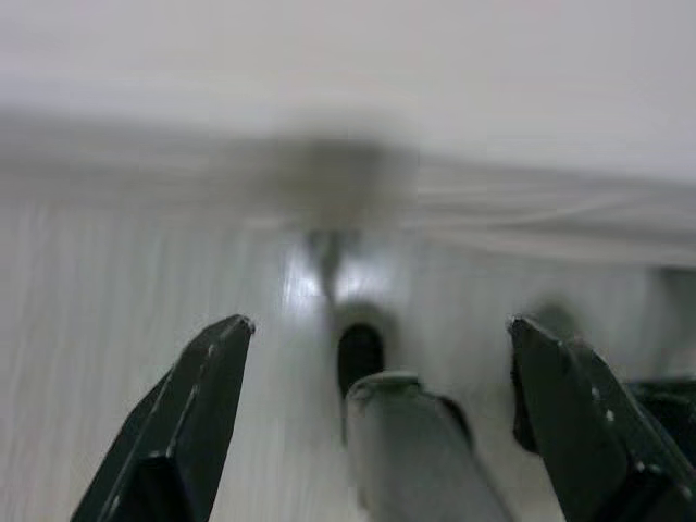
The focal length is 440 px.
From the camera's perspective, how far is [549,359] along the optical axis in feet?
0.30

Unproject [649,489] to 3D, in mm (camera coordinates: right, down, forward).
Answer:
(45, 35, 66)

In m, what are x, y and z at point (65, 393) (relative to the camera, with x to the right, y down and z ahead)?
(-0.396, 0.186, 0.611)

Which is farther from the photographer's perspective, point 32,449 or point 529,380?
point 32,449

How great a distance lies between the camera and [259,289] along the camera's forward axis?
2.067 feet

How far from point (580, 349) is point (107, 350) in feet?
2.18

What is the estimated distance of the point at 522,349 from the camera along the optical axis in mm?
105

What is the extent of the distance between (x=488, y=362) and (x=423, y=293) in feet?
0.48

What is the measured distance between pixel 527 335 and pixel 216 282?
57.0cm

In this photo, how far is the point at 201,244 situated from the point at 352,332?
0.25m

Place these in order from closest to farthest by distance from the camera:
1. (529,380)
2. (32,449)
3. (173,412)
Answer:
(173,412) < (529,380) < (32,449)

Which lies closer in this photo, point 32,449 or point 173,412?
point 173,412

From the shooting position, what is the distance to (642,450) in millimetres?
66

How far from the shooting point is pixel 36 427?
60.7cm

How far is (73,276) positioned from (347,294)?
1.258 ft

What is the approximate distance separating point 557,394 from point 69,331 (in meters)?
0.68

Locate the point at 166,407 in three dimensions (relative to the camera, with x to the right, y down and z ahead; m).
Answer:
(-0.030, 0.025, 0.073)

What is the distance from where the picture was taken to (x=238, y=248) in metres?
0.63

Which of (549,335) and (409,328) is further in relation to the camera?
(409,328)

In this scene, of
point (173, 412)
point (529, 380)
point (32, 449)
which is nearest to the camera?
point (173, 412)

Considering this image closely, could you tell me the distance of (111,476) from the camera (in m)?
0.06

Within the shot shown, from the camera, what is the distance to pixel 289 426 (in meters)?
0.63

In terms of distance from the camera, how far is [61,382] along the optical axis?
610mm
